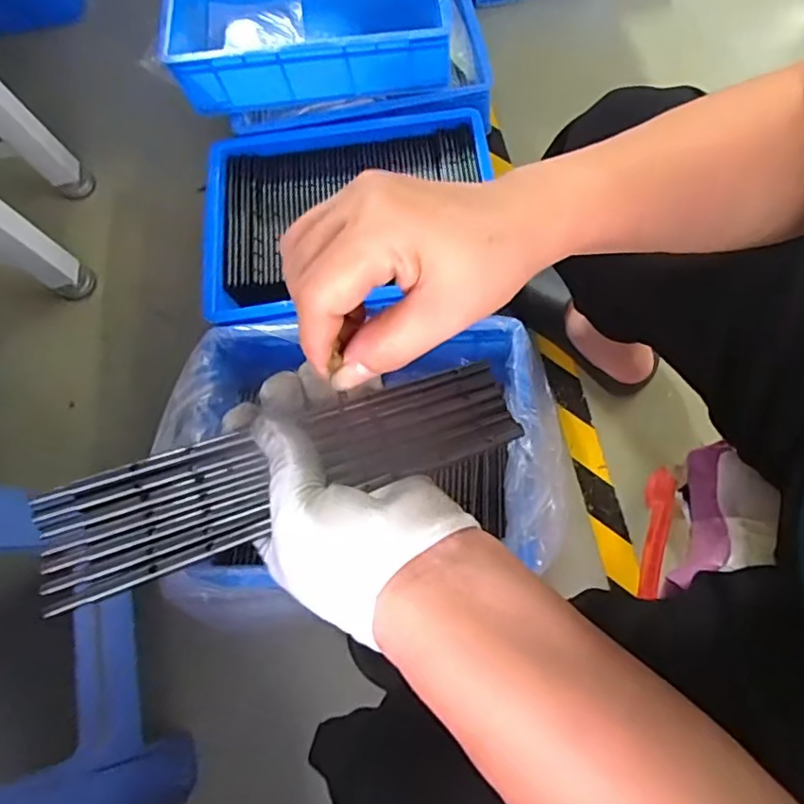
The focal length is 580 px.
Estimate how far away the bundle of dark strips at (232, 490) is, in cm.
28.8
